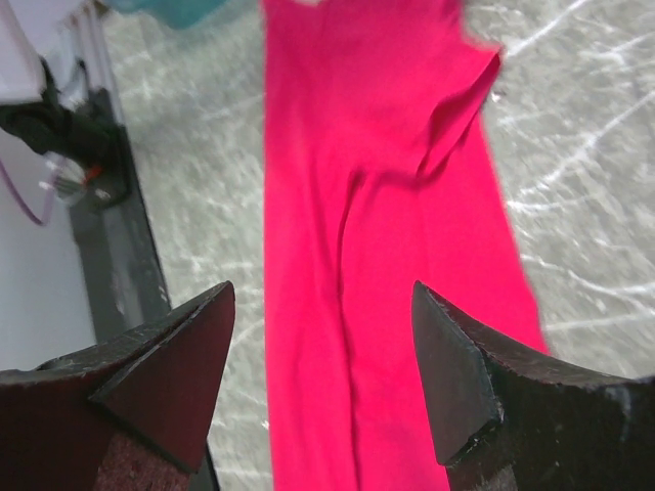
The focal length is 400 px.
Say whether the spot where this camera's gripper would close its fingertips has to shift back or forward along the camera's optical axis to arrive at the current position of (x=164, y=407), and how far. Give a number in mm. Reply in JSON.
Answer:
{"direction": "back", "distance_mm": 60}

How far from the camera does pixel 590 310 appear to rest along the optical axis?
30.8cm

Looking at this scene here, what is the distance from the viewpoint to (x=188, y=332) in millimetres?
104

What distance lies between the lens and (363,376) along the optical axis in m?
0.36

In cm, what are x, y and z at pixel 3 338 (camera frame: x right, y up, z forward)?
(-45.4, -12.9, 54.4)

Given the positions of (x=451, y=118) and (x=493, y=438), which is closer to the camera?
(x=493, y=438)

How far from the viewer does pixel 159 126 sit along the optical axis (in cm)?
54.4

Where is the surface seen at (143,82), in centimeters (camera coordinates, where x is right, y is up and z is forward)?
(-27.7, 23.3, 57.7)

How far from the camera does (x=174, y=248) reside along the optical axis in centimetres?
48.8

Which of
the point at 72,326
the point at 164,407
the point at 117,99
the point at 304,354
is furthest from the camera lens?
the point at 117,99

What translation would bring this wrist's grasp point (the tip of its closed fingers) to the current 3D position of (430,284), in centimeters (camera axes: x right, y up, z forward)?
(8.8, -1.8, 20.3)

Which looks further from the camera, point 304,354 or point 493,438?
point 304,354

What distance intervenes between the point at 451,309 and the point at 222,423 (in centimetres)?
37.3

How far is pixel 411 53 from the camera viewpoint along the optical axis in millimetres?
396

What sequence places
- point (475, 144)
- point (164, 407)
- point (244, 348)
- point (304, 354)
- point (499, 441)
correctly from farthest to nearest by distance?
point (244, 348), point (304, 354), point (475, 144), point (164, 407), point (499, 441)

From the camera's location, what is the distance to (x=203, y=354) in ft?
0.38

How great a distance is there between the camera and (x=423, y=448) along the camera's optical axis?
0.33 metres

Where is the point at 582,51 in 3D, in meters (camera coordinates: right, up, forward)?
(0.217, 0.168, 0.349)

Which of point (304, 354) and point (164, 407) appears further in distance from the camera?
point (304, 354)

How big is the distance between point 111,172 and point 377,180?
383mm

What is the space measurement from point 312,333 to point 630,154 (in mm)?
312

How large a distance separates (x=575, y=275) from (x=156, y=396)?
32.5 cm

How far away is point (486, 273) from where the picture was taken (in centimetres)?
33.7

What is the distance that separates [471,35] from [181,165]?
0.37 m

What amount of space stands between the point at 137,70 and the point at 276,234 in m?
0.38

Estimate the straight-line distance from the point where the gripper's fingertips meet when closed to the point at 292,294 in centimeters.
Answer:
25.9

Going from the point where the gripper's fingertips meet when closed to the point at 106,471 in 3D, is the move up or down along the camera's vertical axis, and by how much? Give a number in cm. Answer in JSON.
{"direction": "down", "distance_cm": 2.2}
